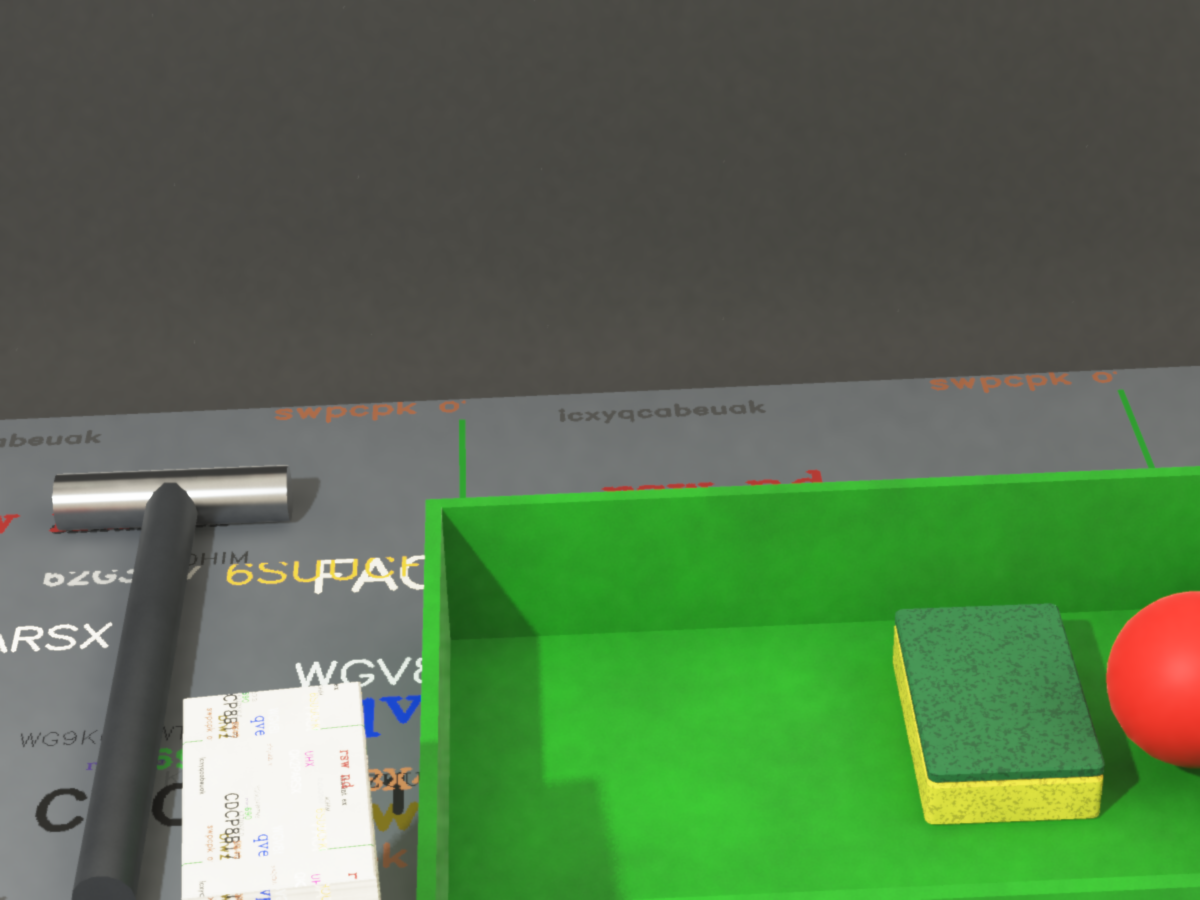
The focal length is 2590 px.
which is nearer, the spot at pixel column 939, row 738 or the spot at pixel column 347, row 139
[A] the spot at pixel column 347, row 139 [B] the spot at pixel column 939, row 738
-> [B]
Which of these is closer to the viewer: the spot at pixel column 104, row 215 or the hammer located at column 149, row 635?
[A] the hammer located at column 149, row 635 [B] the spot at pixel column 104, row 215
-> [A]
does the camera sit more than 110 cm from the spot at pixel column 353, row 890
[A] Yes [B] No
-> [B]
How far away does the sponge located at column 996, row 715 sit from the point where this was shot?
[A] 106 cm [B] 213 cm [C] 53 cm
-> [A]
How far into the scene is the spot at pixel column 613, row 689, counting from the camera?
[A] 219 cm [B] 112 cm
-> [B]
